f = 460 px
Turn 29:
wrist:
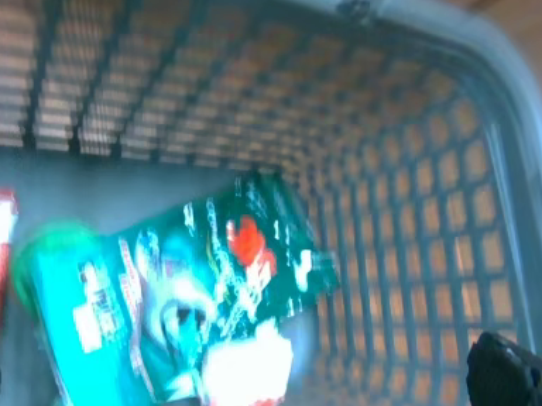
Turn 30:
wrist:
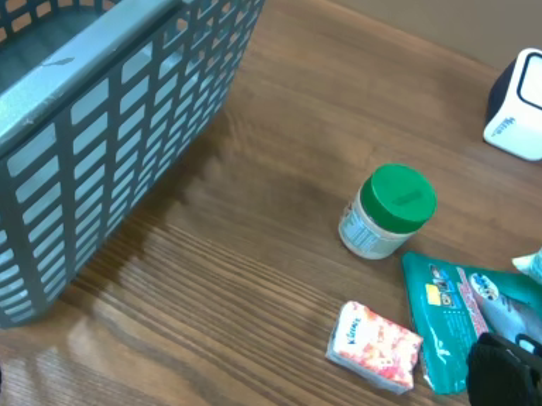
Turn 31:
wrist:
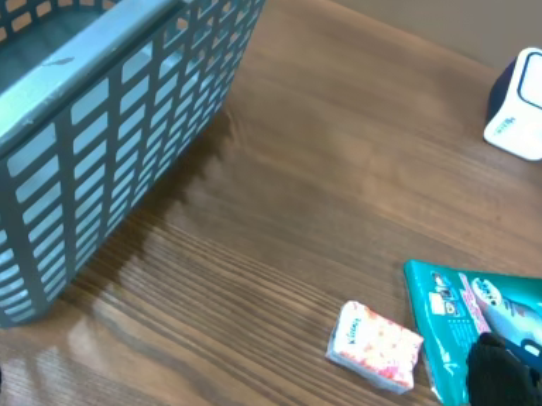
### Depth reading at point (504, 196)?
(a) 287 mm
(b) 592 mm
(b)

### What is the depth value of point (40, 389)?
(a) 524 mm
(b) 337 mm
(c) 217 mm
(b)

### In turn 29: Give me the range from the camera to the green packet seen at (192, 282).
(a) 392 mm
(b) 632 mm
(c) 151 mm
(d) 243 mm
(a)

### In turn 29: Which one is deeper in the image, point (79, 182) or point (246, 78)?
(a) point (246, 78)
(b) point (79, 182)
(b)

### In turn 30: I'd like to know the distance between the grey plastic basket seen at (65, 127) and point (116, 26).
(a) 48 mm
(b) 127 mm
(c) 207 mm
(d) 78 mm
(a)

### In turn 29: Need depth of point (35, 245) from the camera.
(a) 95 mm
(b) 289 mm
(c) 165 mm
(b)

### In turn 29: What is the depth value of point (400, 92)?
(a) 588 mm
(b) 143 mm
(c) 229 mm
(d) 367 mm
(d)

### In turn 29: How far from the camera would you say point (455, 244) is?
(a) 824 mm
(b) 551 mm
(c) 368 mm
(c)

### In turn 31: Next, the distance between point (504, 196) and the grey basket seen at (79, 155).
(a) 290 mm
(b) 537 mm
(b)

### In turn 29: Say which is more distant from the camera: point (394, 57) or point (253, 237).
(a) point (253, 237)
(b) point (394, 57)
(a)

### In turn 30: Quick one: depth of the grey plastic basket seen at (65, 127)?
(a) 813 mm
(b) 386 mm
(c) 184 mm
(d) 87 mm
(c)

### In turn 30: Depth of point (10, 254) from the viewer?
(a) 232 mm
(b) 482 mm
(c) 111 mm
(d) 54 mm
(a)

